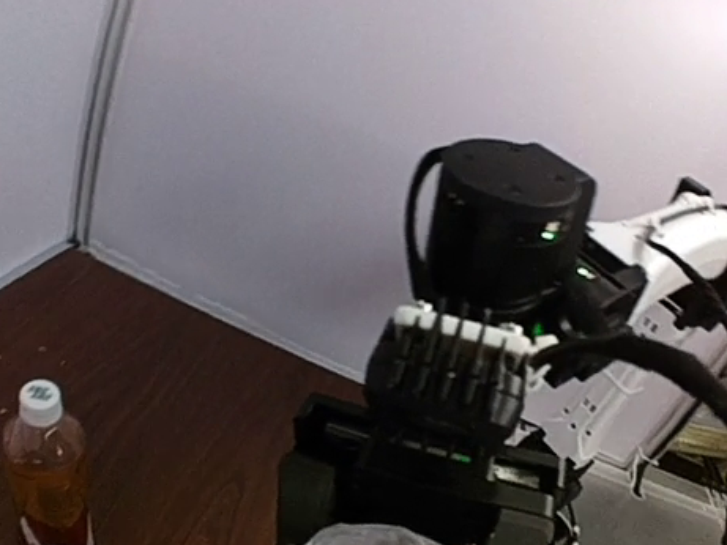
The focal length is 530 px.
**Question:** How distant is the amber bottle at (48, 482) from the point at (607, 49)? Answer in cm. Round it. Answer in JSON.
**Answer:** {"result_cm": 72}

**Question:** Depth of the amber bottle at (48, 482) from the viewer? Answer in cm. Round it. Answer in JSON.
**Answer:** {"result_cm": 31}

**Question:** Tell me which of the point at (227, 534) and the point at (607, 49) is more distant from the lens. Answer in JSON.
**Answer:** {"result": "point at (607, 49)"}

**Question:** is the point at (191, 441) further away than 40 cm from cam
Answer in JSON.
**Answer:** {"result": true}

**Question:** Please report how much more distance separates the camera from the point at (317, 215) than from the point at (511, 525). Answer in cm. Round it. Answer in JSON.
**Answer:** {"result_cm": 58}

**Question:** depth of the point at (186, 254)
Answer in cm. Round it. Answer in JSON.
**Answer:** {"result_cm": 80}

